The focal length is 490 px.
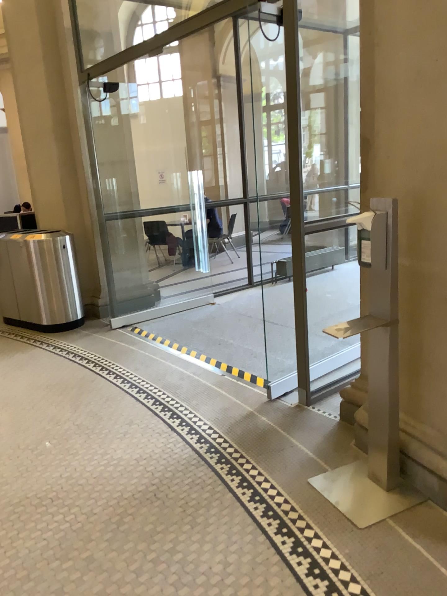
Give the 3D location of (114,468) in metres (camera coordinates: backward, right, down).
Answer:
(-2.65, -0.59, 0.92)

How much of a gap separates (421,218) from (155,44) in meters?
2.60

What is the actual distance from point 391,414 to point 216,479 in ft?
3.02

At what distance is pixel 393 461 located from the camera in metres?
2.30

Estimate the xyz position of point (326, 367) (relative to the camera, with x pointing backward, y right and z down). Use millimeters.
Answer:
(-3670, 755, 533)

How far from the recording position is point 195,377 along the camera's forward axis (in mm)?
3762

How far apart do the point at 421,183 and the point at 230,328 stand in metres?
2.96

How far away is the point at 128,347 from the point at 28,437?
62.6 inches

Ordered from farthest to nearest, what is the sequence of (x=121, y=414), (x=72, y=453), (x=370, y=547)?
(x=121, y=414), (x=72, y=453), (x=370, y=547)

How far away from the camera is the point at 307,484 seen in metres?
2.39

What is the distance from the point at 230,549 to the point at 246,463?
611 millimetres

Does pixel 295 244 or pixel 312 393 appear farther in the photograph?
pixel 312 393

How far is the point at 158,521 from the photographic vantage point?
7.27ft

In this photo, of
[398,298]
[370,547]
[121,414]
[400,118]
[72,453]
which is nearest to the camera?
[370,547]

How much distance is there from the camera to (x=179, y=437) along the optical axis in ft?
9.55

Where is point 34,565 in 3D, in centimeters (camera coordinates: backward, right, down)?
(-202, -77, 110)

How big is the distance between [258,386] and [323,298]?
176 centimetres

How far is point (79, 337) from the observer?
4.93m

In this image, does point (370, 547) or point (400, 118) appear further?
point (400, 118)

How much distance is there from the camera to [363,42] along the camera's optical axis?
224 centimetres

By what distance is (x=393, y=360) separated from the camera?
7.08ft

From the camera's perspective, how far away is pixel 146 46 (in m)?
3.75

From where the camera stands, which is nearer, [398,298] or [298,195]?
[398,298]
